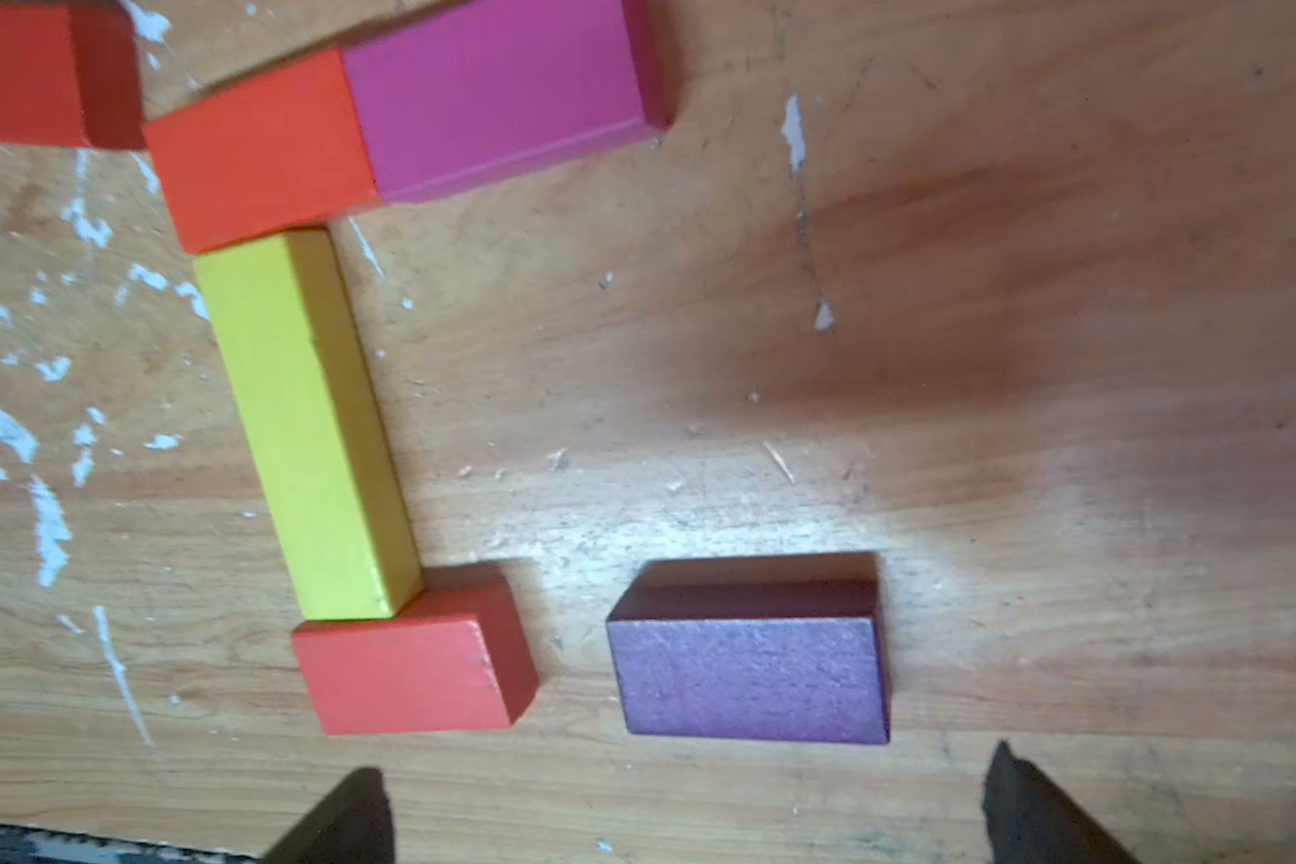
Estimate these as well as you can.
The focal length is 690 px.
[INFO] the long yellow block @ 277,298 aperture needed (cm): 3
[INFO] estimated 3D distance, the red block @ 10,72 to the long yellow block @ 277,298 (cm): 8
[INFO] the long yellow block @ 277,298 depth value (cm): 16
